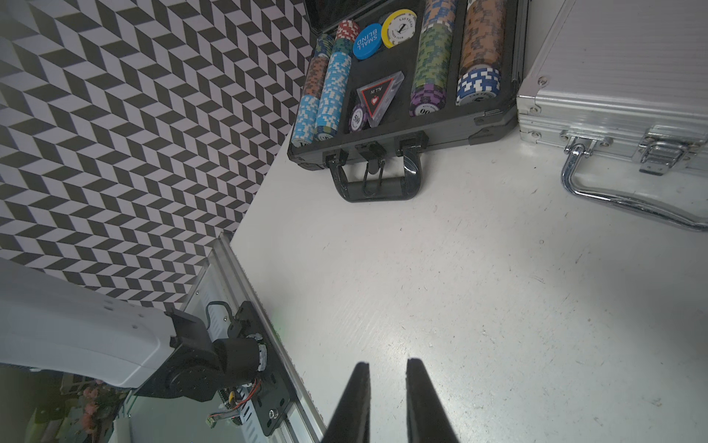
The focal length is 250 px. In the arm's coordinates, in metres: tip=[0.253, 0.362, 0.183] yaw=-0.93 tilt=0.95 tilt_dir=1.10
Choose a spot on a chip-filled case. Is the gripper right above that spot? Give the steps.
Chip-filled case: pixel (452, 129)
Where the gripper would land: (465, 346)
Gap right in the picture: about 0.020 m, ignoring height (the point only appears left of the landing spot because of the viewpoint)
Gap up in the picture: about 0.198 m
Picture right, in the arm's axes = (cos(yaw), sin(yaw)) = (cos(-0.93), sin(-0.93)) = (0.598, -0.802)
Picture up, in the arm's axes = (-sin(yaw), cos(yaw)) = (0.802, 0.598)
Move = gap right * picture right + gap up * picture up = 0.020 * (0.598, -0.802) + 0.198 * (0.802, 0.598) = (0.171, 0.102) m
New position = tip + move = (0.253, 0.362) + (0.171, 0.102) = (0.424, 0.464) m
Distance to move = sqrt(0.171^2 + 0.102^2) = 0.199 m
Lined up (within 0.02 m)? 0.199 >= 0.02, so no
